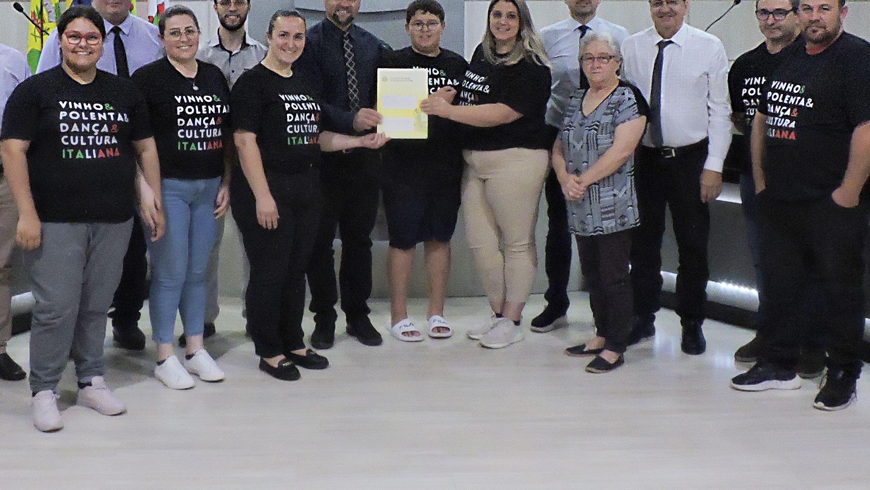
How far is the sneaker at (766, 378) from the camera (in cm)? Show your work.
Edges: (731, 382), (800, 377)
Actual span across the line of sight ≈ 29.1 cm
Apparent span = √((800 − 731)² + (382 − 377)²) = 69 px
Focal length ≈ 1080 px
Depth = focal length × actual span ÷ apparent span = 1080 × 29.1 ÷ 69 = 455.5 cm
